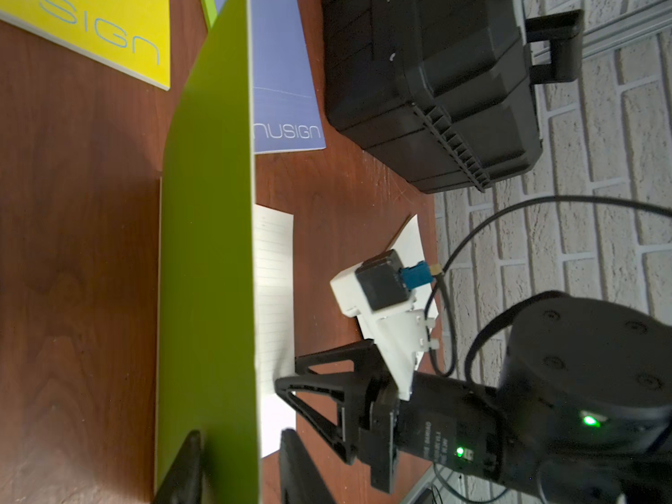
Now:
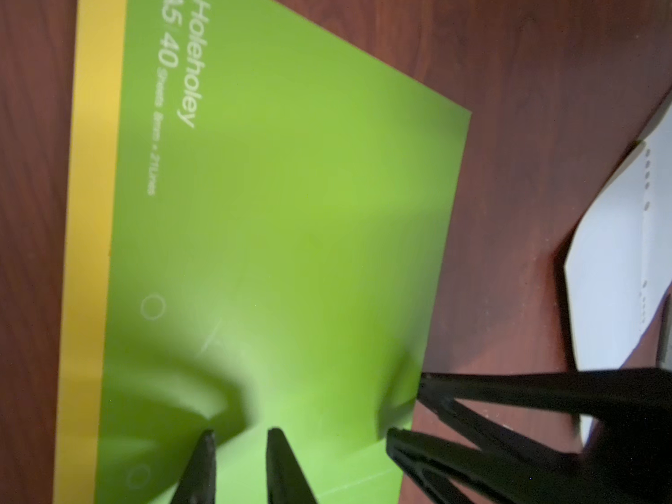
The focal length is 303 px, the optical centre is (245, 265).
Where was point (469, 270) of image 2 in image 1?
[306, 295]
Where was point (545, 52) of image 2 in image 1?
[330, 203]
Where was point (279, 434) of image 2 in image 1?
on the gripper
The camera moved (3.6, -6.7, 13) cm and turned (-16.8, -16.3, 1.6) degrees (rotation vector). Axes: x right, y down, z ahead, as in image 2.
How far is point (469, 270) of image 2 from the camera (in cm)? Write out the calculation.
Same point in image 1: (306, 295)
Lens distortion: small
Without the rotation = (306, 295) rotated by (16.8, 16.3, -1.6) degrees = (406, 200)
Disparity in y = 200 - 270 = -70 px
Pixels from centre = 200 - 265 = -65 px
Depth = (focal length * move down - pixels from centre * move ahead) / disparity = (303 * (-6.7) - (-65) * 13) / (-70) = (-2030.1 - (-845)) / (-70) = -1185.1 / (-70) = 16.9 cm
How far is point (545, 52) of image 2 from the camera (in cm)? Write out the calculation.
Same point in image 1: (330, 203)
Lens distortion: small, but non-square pixels can throw off triangulation
Estimated depth: about 16.3 cm
